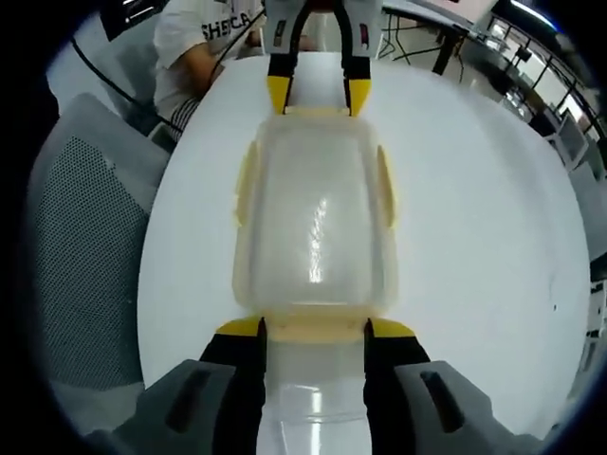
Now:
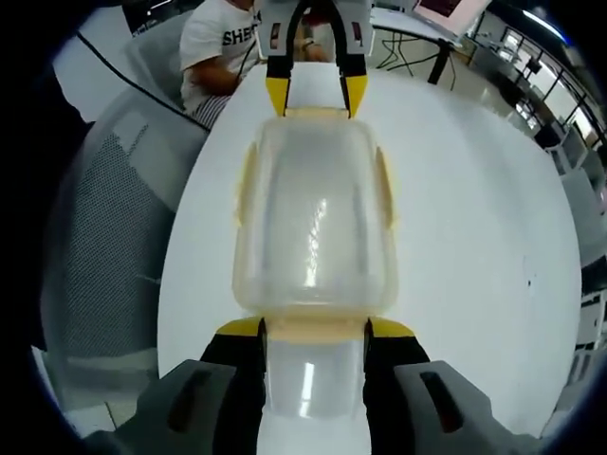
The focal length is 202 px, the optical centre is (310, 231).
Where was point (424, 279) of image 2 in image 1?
[466, 341]
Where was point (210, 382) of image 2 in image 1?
on the gripper
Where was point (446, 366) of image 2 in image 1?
on the gripper
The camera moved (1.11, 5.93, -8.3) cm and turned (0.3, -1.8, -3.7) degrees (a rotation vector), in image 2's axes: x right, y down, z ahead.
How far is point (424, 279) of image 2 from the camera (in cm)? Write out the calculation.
Same point in image 1: (466, 341)
Lens distortion: too large to triangulate
Depth ≈ 20.3 cm
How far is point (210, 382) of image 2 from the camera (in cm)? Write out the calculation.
Same point in image 1: it moves with the camera, so can't triangulate
Depth ≈ 4.6 cm
